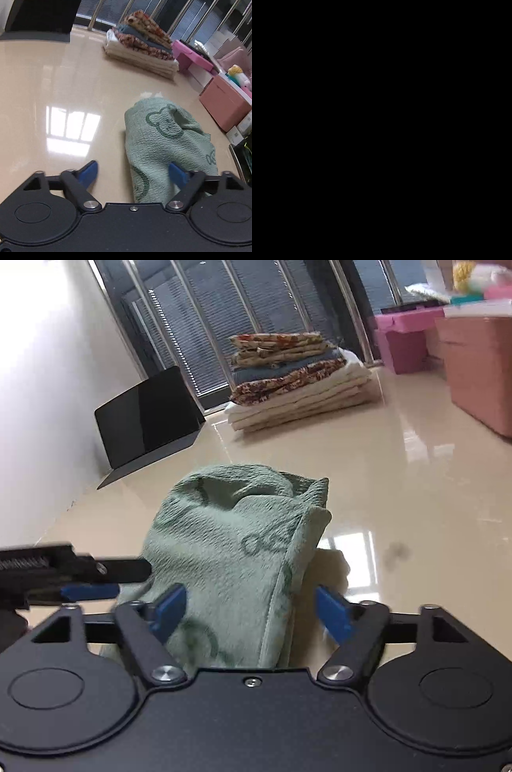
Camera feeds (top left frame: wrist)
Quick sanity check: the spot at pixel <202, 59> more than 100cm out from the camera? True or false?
false

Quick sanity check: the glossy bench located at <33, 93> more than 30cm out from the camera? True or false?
false

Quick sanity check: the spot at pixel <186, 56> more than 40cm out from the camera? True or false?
true

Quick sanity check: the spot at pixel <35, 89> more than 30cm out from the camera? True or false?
false

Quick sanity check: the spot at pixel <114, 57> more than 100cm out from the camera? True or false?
false

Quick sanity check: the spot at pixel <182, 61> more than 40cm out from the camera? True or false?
true

